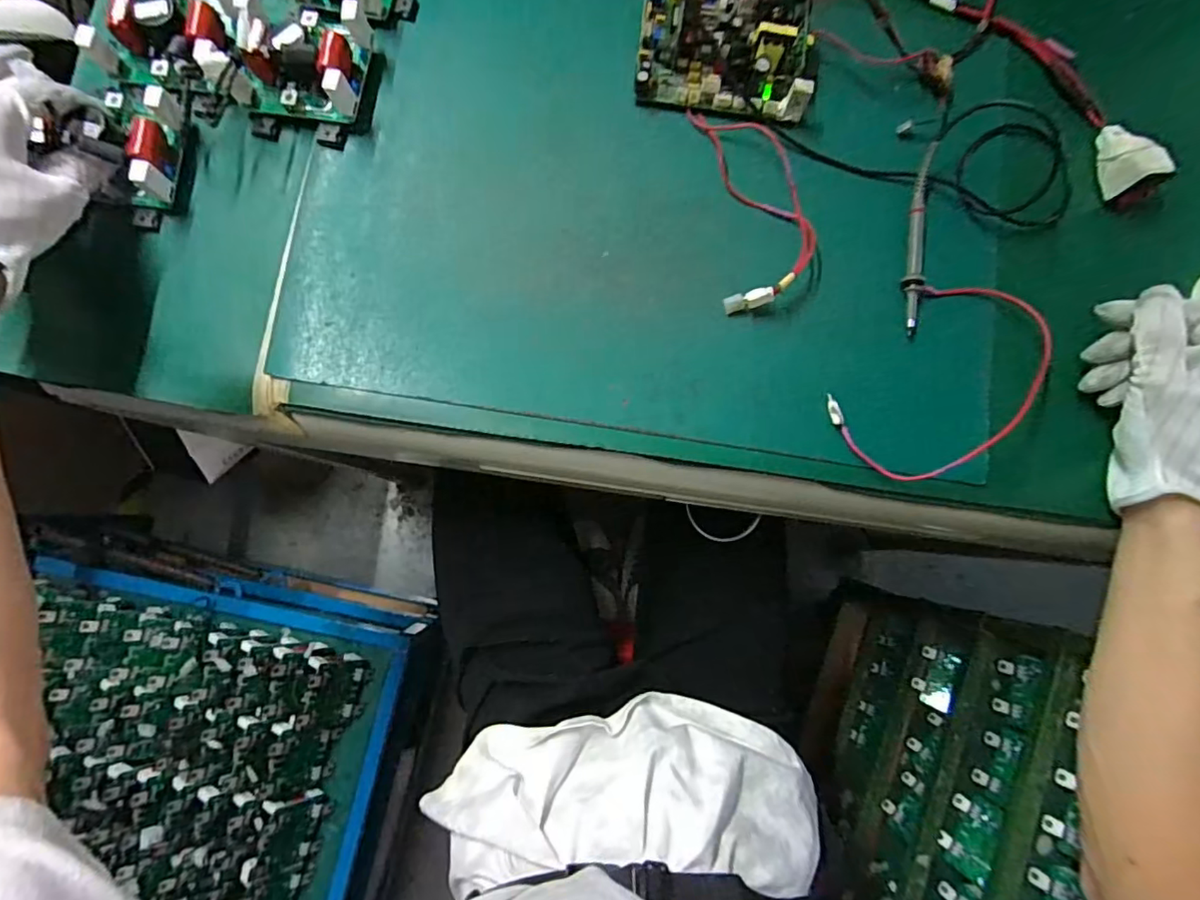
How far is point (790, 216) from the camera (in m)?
0.378
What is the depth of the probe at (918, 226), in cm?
38.9
